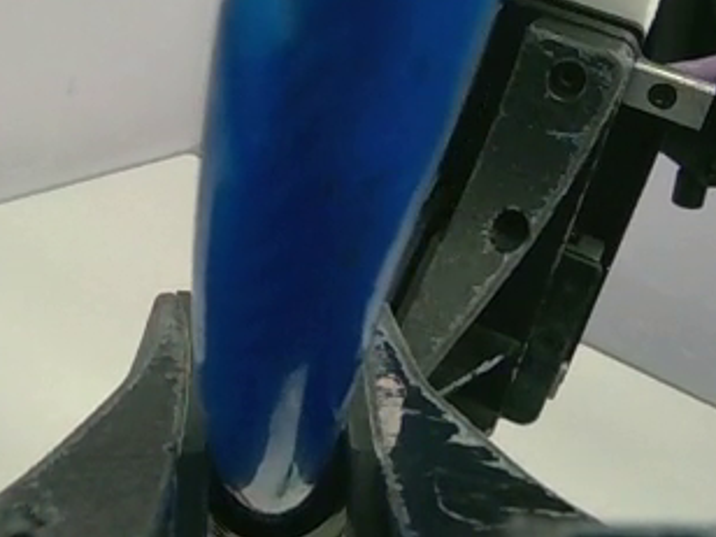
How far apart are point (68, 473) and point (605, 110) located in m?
0.15

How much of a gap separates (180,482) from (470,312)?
0.440 ft

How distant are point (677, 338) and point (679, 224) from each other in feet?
0.34

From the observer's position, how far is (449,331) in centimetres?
21.2

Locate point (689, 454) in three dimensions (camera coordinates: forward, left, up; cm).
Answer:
(74.1, -23.4, -13.1)

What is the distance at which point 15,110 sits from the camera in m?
0.86

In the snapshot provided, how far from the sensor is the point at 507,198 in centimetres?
20.9

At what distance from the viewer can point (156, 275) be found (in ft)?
2.62

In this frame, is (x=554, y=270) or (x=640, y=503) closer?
(x=554, y=270)

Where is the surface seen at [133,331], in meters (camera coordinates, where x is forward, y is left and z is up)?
(0.725, 0.164, -0.045)

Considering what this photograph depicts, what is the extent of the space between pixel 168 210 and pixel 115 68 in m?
0.15

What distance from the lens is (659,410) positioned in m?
0.79

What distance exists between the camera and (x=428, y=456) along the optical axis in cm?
8.9

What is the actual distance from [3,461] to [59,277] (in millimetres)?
219

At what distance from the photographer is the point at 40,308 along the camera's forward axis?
722 millimetres

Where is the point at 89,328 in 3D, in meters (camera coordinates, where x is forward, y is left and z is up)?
(0.712, 0.193, -0.042)

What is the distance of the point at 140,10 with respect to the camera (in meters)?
0.94

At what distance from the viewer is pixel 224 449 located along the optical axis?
0.321 ft
